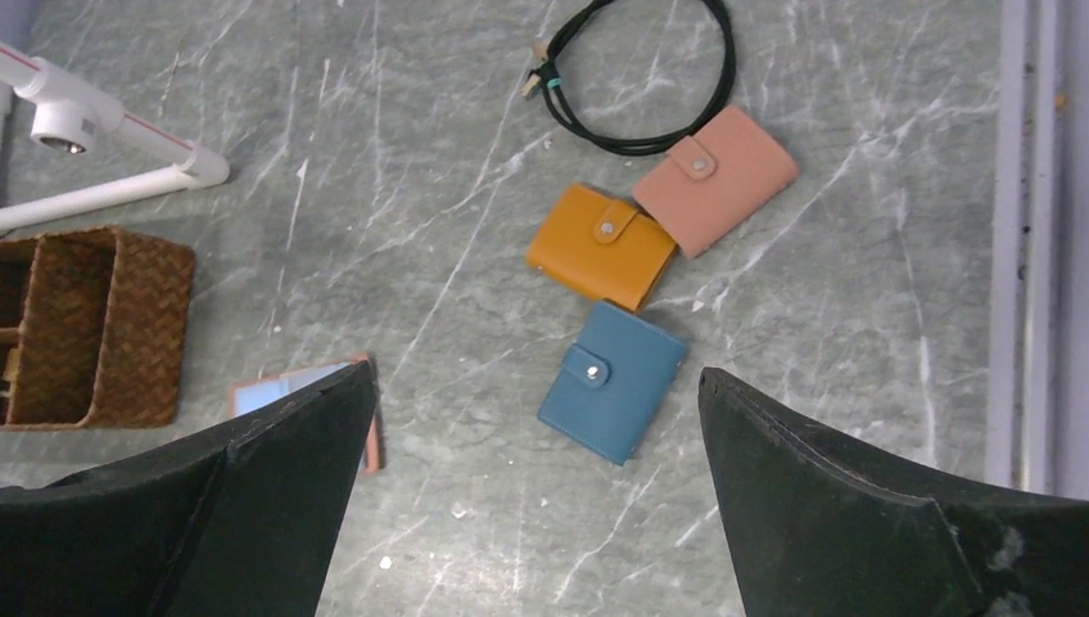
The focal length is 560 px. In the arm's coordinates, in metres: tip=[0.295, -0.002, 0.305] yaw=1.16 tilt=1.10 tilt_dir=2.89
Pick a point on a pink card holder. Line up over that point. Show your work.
Pink card holder: at (727, 166)
Spot straight below the gripper: (665, 405)
Gap right in the picture ≈ 0.057 m
Gap up in the picture ≈ 0.177 m
Picture right, in the arm's axes = (cos(yaw), sin(yaw)) = (cos(1.16), sin(1.16)) = (0.399, 0.917)
Picture up, in the arm's axes = (-sin(yaw), cos(yaw)) = (-0.917, 0.399)
Move = gap right × picture right + gap up × picture up = 0.057 × (0.399, 0.917) + 0.177 × (-0.917, 0.399) = (-0.140, 0.123) m
Target = tip + move = (0.295, -0.002) + (-0.140, 0.123) = (0.155, 0.121) m
Distance to move = √((-0.140)² + 0.123²) = 0.186 m
Lined up before the move (within 0.02 m)? 0.186 ≥ 0.02, so no
